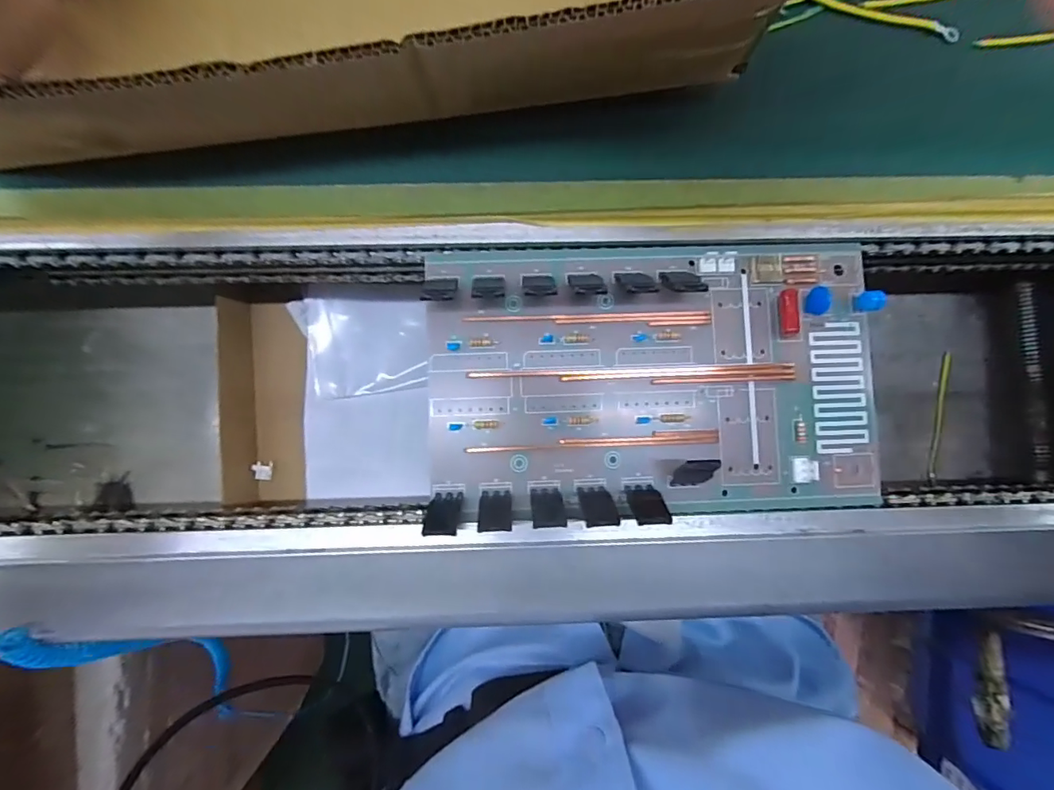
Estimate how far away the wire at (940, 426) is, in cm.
35.0
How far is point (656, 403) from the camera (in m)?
0.22
